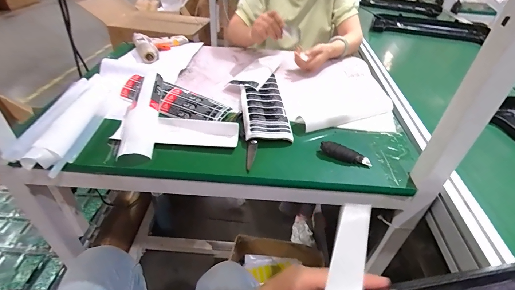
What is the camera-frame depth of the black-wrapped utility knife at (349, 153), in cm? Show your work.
Edges: (320, 146), (372, 165)
Real size parallel to the image plane ~ 10.5 cm
Size in pixels = sqrt((372 - 320)**2 + (165 - 146)**2) = 55 px
Focal length ~ 280 px
Depth = focal length * real size / size in pixels = 280 * 10.5 / 55 = 53.5 cm
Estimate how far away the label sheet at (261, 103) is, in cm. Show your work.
Edges: (272, 73), (292, 142)
Real size parallel to the image plane ~ 16.4 cm
Size in pixels = sqrt((292 - 272)**2 + (142 - 73)**2) = 72 px
Depth = focal length * real size / size in pixels = 280 * 16.4 / 72 = 63.8 cm
